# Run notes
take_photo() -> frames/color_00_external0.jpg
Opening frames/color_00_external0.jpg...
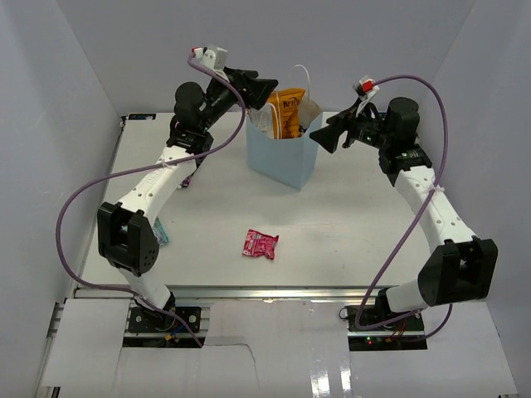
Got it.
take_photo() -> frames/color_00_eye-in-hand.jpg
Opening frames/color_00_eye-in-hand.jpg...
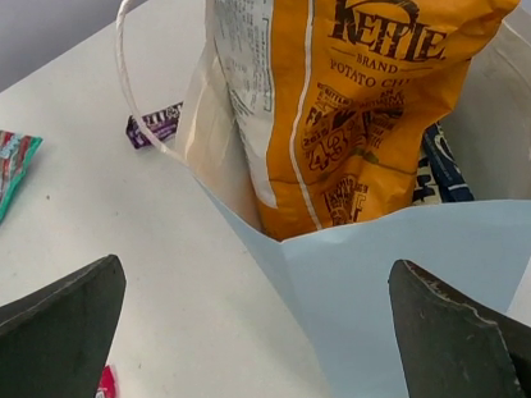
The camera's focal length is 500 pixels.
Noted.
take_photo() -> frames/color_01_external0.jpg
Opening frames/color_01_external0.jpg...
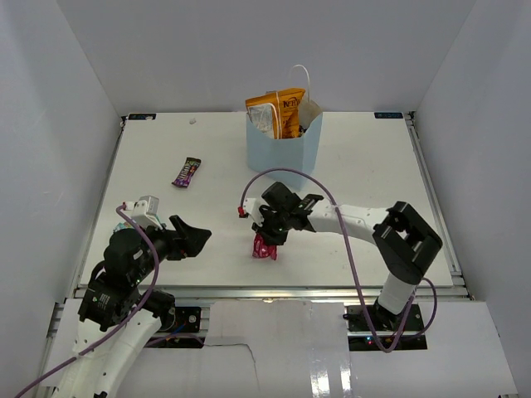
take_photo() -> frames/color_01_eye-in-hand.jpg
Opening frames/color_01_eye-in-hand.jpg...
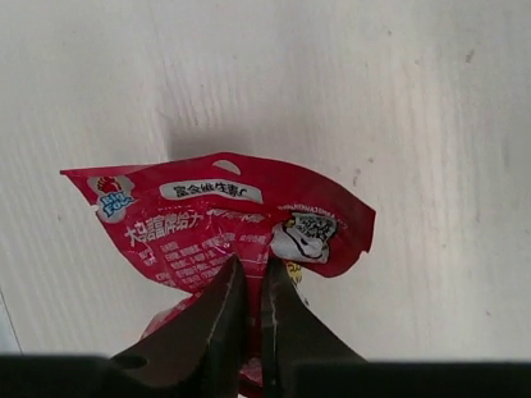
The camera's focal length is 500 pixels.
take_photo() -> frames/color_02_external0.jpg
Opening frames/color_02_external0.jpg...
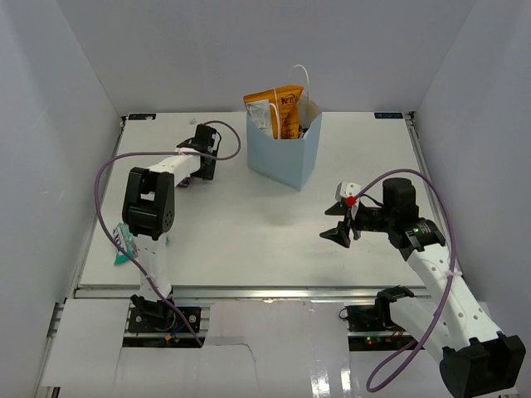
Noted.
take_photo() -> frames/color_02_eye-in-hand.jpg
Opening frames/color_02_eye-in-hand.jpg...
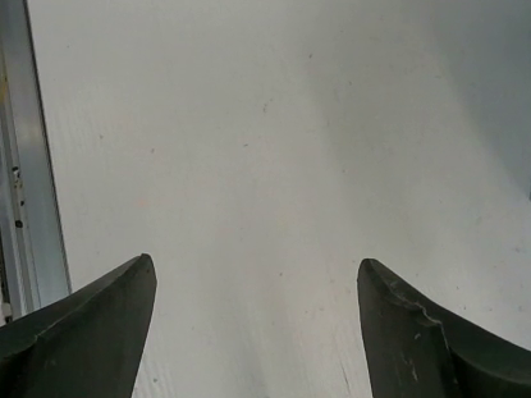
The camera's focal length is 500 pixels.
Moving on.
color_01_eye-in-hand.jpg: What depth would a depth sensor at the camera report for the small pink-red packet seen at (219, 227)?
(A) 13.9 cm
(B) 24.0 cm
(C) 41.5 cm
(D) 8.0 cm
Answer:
A
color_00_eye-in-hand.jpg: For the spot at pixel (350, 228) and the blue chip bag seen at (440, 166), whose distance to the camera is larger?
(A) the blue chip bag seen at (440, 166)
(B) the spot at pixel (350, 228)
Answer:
A
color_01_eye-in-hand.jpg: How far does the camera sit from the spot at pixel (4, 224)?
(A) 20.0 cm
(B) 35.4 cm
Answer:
A
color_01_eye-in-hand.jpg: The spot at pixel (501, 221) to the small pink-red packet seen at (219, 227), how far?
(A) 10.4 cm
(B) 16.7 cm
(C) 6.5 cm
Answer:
A
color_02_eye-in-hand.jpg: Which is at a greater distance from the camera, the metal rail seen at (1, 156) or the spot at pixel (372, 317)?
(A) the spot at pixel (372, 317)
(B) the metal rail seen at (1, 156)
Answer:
B
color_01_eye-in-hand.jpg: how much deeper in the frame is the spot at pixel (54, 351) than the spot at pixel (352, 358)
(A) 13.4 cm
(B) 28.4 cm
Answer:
A
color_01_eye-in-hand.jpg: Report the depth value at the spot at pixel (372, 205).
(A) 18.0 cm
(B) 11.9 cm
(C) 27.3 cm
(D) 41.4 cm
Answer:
A
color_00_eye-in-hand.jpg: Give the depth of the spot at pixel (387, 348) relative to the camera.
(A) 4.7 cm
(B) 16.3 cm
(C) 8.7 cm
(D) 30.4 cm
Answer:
D
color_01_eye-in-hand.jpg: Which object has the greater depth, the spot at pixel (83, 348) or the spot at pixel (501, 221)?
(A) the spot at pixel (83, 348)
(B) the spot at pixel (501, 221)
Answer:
A
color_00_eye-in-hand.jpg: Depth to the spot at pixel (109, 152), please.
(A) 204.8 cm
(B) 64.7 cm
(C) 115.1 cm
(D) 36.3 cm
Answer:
B
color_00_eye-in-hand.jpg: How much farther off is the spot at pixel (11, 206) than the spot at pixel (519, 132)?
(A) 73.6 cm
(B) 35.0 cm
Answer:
B
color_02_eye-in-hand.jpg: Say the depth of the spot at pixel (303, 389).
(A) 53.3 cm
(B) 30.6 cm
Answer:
B
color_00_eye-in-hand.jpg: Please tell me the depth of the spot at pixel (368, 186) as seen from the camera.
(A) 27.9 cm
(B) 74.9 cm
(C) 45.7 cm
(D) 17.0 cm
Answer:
A
